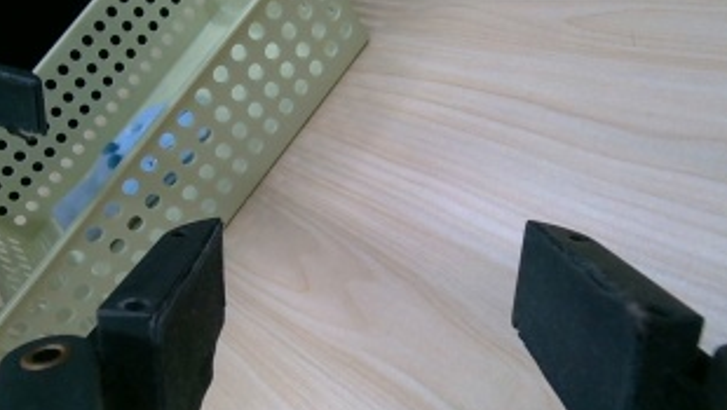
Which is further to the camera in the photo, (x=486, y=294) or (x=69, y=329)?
(x=69, y=329)

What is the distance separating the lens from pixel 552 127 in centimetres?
24.0

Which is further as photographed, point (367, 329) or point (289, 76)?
point (289, 76)

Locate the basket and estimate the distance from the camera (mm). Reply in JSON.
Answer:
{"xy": [165, 120], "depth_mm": 246}

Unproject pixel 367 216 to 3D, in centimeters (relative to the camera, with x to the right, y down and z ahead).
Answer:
(0.1, 0.6, 26.4)

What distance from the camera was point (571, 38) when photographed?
0.26 meters

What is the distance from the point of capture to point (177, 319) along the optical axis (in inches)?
2.74

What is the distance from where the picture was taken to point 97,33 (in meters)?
0.39

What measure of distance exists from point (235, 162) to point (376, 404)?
15.8 cm

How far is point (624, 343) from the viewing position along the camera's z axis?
7.1 cm

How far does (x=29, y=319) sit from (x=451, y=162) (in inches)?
8.76

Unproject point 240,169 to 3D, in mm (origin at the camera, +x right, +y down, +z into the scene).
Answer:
(-74, -21, 298)

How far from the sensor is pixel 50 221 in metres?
0.41

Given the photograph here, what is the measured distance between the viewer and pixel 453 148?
0.851 ft

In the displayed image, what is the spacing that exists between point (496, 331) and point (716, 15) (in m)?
0.16

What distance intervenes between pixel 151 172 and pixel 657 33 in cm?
24.8

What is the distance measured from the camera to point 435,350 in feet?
0.70

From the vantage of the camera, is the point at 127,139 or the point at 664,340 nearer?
the point at 664,340
